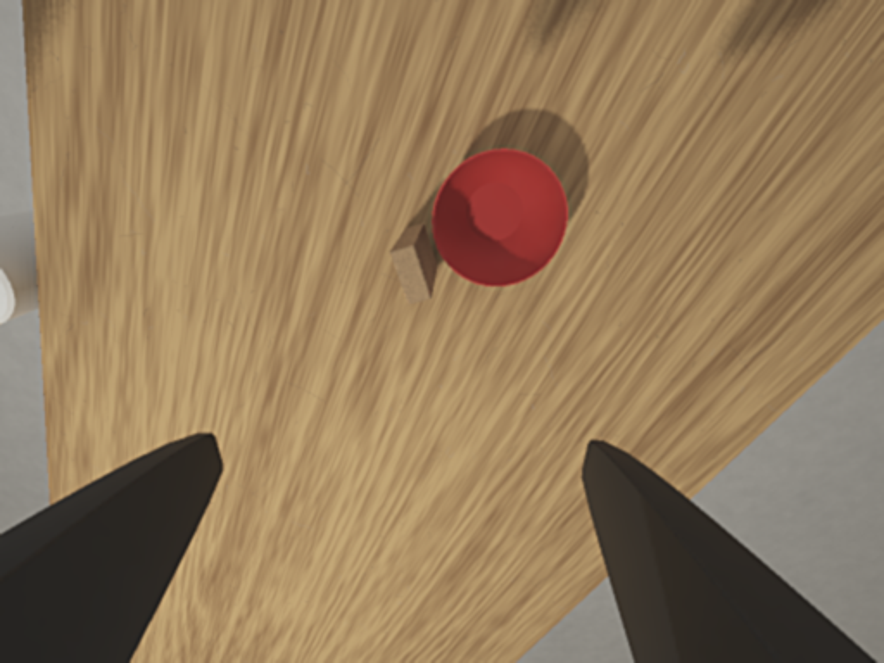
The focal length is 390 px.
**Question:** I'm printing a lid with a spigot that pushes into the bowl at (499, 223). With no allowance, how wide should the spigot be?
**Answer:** 4 inches

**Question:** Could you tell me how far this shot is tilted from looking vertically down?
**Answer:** 27 deg

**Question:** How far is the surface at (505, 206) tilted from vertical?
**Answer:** 90 deg

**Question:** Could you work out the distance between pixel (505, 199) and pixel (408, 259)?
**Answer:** 4 inches

